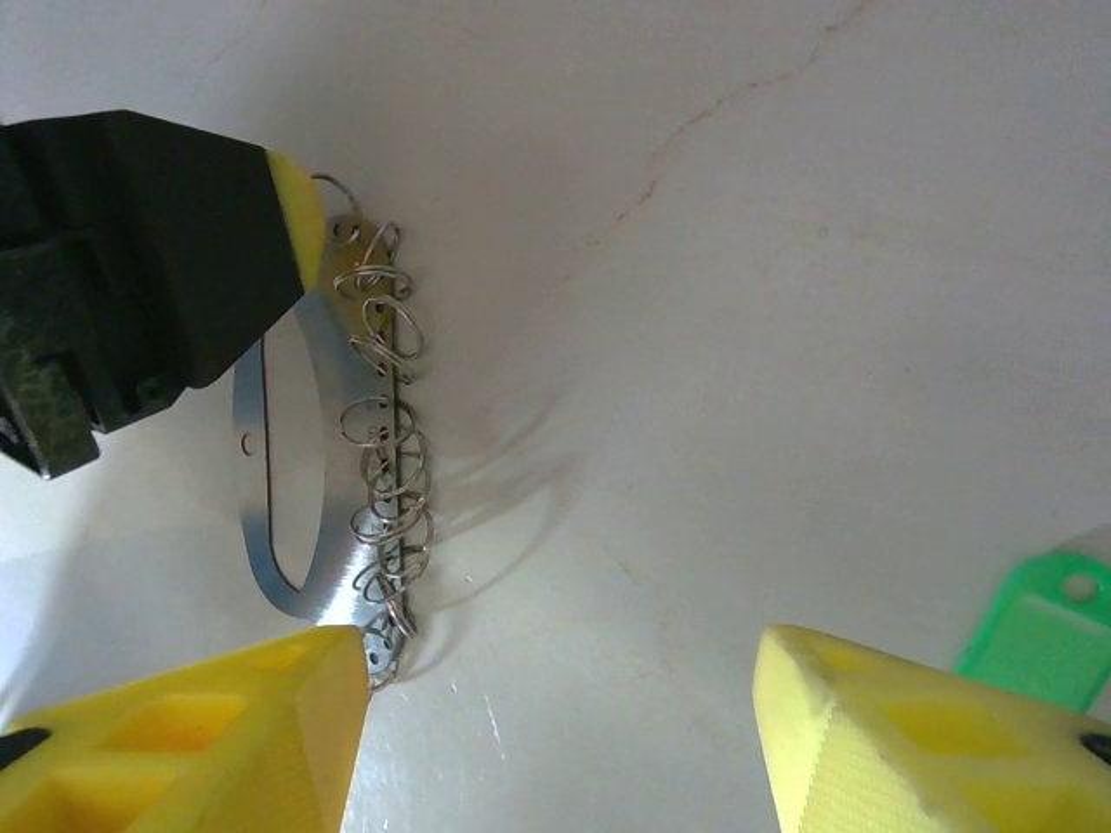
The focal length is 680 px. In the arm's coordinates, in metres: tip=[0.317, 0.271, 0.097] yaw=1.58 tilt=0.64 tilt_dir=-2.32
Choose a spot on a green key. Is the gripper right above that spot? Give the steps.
Green key: pixel (1042, 634)
Where the gripper would land: (723, 542)
Offset right in the picture: about 0.064 m
Offset up in the picture: about -0.011 m
Picture right, in the arm's axes = (cos(yaw), sin(yaw)) = (cos(1.58), sin(1.58)) = (-0.009, 1.000)
Picture up, in the arm's axes = (-sin(yaw), cos(yaw)) = (-1.000, -0.009)
Move = offset right * picture right + offset up * picture up = 0.064 * (-0.009, 1.000) + (-0.011) * (-1.000, -0.009) = (0.010, 0.064) m
Goal = tip + move = (0.317, 0.271) + (0.010, 0.064) = (0.327, 0.335) m
Distance to move = sqrt(0.010^2 + 0.064^2) = 0.065 m
Lined up (within 0.02 m)? 0.065 >= 0.02, so no
